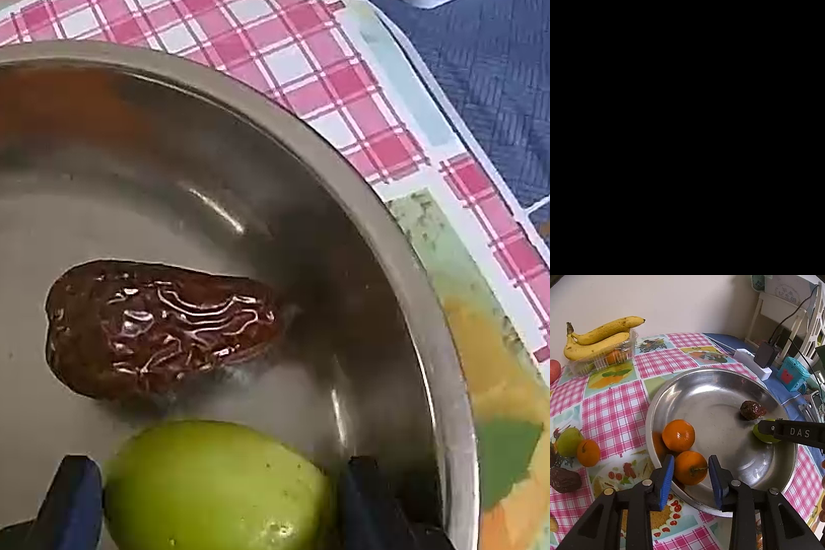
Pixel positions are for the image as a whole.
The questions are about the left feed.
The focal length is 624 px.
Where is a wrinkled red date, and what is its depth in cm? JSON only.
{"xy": [161, 326], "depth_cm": 13.6}
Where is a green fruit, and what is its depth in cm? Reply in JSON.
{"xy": [221, 512], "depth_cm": 10.9}
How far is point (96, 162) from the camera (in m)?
0.171
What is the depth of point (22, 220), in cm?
17.6
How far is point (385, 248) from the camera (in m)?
0.127
